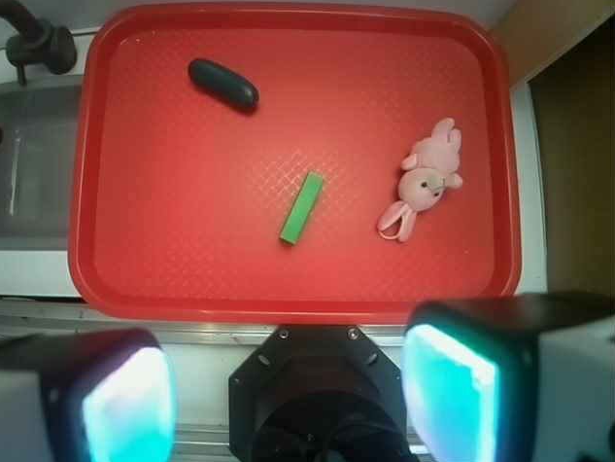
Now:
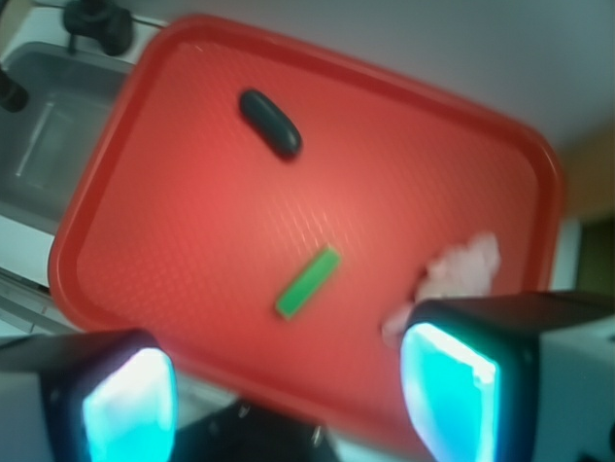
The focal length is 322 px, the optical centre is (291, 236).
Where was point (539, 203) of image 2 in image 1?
[486, 80]
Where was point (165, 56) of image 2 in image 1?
[109, 57]
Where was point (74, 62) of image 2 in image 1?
[29, 92]
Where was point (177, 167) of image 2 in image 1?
[154, 151]
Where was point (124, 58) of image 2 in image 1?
[73, 72]
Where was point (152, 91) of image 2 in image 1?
[108, 92]
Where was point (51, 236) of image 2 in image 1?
[64, 251]
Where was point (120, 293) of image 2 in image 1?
[143, 276]
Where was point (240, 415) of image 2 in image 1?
[282, 343]
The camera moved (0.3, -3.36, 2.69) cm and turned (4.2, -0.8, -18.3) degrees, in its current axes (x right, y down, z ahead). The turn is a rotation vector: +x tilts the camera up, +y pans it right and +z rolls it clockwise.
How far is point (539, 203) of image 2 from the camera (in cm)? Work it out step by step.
Same point in image 1: (486, 80)
Lens distortion: too large to triangulate
Depth ≈ 28.7 cm
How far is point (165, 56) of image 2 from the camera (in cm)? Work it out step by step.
Same point in image 1: (109, 57)
Lens distortion: too large to triangulate
Depth ≈ 29.3 cm
